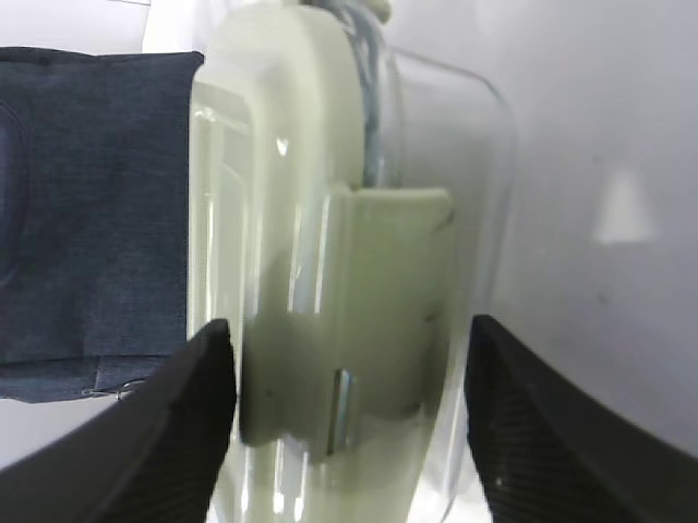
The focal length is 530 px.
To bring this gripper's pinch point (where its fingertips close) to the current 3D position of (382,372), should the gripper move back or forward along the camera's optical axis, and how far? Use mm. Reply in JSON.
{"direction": "back", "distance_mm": 31}

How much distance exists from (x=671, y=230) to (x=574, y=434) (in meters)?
0.04

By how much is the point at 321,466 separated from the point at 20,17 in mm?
833

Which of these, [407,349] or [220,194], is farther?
[220,194]

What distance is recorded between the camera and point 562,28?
0.351 ft

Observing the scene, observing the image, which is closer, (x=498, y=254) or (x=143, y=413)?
(x=143, y=413)

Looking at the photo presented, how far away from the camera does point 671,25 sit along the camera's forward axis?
87 mm

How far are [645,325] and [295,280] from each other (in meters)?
0.06

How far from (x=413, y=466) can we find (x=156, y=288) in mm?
282

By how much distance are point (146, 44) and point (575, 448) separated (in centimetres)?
86.4

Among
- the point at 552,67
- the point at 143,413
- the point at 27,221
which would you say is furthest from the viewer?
the point at 27,221

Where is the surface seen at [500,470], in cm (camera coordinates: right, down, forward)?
(2.7, 4.1, 9.7)

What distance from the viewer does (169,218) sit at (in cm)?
35.5

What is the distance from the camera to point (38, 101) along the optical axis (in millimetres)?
337

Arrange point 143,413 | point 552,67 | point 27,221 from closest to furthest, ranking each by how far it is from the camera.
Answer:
1. point 143,413
2. point 552,67
3. point 27,221

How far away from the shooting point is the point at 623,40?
9.5 centimetres

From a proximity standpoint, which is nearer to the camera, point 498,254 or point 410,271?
point 410,271

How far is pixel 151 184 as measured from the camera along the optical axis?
1.155ft

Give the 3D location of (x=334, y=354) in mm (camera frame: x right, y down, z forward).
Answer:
(-3, 18, 87)

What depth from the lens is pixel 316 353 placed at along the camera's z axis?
3.48 inches

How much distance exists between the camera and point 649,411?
0.09 m

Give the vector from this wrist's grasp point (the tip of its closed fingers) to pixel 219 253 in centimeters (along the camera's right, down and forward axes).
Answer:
(-3.2, -2.3, 1.5)

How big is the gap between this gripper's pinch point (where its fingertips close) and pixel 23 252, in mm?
251

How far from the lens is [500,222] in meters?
0.13

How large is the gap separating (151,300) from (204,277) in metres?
0.21

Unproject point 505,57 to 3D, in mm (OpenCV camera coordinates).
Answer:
(35, -42, 121)

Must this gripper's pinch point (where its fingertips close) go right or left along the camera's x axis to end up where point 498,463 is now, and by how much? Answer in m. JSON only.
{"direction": "right", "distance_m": 0.028}
